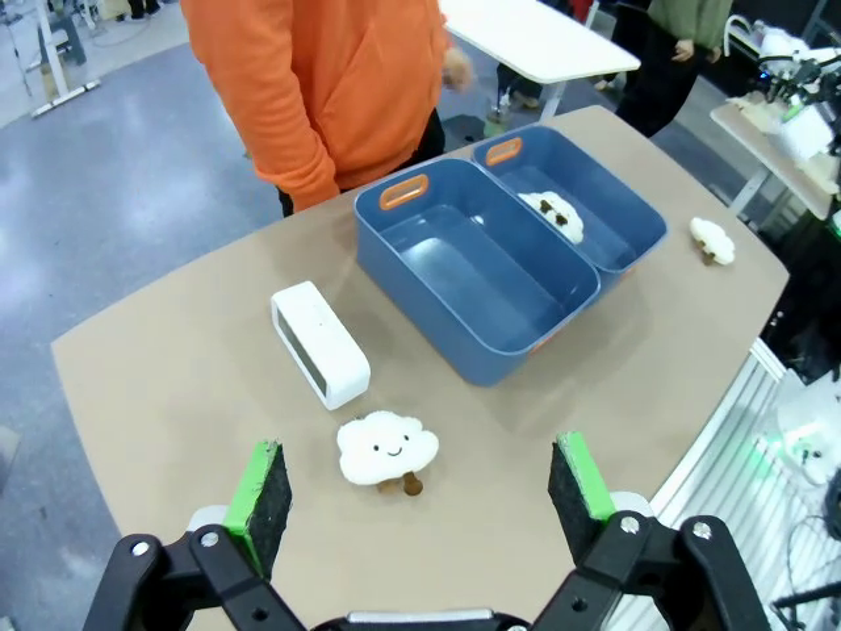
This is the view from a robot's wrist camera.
width of the fluffy white plush seen at x=384, y=446?
(a) 6.8 centimetres (b) 14.6 centimetres (c) 31.6 centimetres (d) 68.4 centimetres
a
What depth does the camera see the fluffy white plush seen at x=384, y=446 at?
(a) 106.8 centimetres (b) 45.1 centimetres (c) 69.4 centimetres
b
What would a ruler say the fluffy white plush seen at x=384, y=446 is, lengthwise?
(a) 9.6 centimetres (b) 5.2 centimetres (c) 2.8 centimetres
a
